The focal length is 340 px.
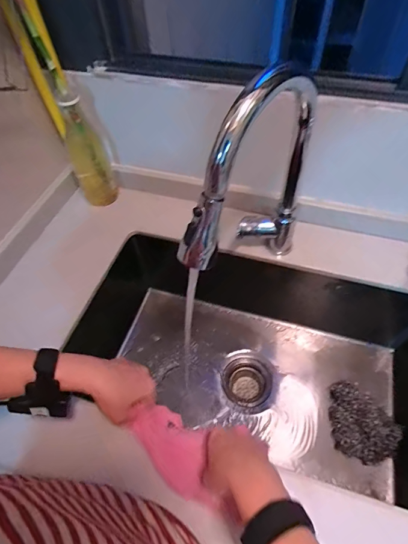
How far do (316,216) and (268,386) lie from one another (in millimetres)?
384

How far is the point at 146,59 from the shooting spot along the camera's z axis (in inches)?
27.16

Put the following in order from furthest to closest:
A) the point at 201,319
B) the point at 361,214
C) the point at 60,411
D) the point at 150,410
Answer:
the point at 201,319 → the point at 361,214 → the point at 150,410 → the point at 60,411

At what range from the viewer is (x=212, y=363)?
2.500 feet

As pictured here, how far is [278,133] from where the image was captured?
0.543 metres

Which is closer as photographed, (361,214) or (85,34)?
(85,34)

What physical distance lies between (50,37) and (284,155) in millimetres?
450

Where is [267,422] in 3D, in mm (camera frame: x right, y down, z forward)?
(130, 307, 688)

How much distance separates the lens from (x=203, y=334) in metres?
0.796

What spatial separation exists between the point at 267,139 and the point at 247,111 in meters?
0.230

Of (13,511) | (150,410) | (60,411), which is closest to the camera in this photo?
(13,511)

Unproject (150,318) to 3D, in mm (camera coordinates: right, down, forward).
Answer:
(-134, 116, 834)

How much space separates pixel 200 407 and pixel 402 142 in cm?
64.1

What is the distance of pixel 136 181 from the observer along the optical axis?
761 mm

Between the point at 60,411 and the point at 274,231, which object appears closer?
the point at 60,411

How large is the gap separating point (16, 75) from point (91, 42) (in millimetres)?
182

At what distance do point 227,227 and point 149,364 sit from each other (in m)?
0.360

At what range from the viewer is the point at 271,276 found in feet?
3.220

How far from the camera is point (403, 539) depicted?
1.315ft

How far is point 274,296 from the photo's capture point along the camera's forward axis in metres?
0.987

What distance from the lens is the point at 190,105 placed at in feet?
2.051

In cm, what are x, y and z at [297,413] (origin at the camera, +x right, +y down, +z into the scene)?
(19.4, 29.3, 69.5)

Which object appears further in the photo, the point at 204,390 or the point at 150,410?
the point at 204,390
